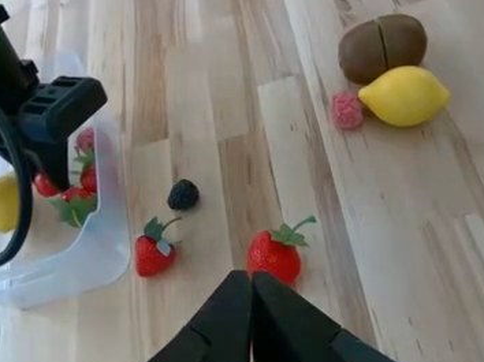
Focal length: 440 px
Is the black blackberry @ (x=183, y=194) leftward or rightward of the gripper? left
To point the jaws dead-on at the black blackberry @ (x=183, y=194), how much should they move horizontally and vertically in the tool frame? 3.7cm left, then 4.7cm down
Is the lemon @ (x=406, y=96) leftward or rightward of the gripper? right
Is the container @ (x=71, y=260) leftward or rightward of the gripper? left
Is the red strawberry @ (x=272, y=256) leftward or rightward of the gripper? right
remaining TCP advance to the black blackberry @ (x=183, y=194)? 23.8cm
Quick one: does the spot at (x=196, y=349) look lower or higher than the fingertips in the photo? lower
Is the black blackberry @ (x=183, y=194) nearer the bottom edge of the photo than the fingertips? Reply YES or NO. NO
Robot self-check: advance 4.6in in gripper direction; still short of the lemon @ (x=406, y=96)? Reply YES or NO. YES
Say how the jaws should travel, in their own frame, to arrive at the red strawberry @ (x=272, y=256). 2.6cm right, then 6.9cm down, then 17.1cm forward
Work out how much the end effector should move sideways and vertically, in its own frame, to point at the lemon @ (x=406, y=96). 12.3cm right, then 3.0cm up
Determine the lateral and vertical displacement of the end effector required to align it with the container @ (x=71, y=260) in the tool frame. 11.6cm left, then 8.3cm down
